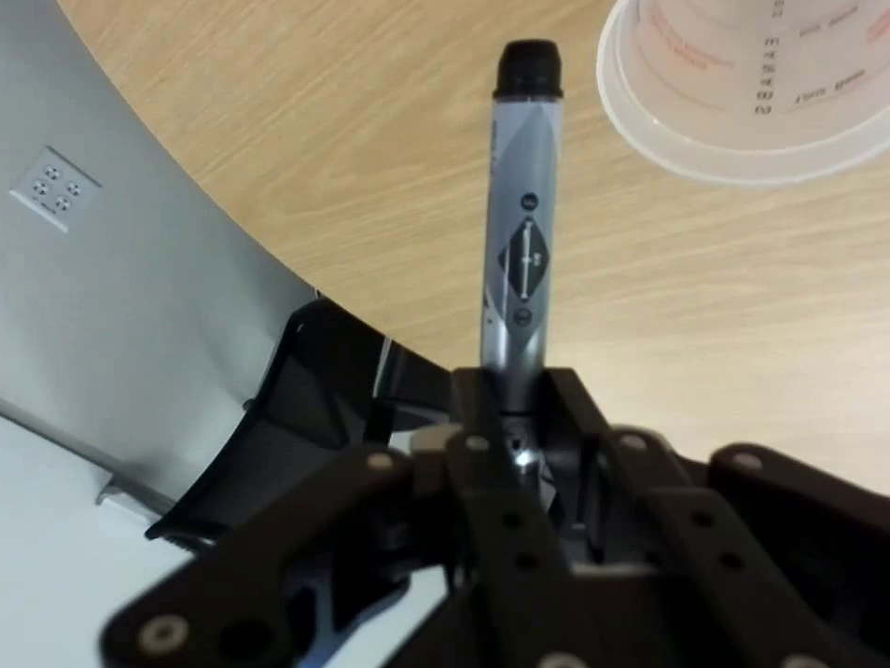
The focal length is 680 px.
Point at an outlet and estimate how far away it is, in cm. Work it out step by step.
Location: (56, 188)
Opposite edges: (38, 213), (74, 164)
Size in pixels = √((74 − 38)² + (213 − 164)²) = 61 px
True size ≈ 12.2 cm
Distance from the camera = focal length × true size / size in pixels = 680 × 12.2 / 61 = 136.0 cm
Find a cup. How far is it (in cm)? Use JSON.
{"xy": [774, 154], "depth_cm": 23.1}
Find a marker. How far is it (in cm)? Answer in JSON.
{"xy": [521, 234], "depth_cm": 15.0}
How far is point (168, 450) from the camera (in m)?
1.369
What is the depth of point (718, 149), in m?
0.238
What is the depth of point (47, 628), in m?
1.188
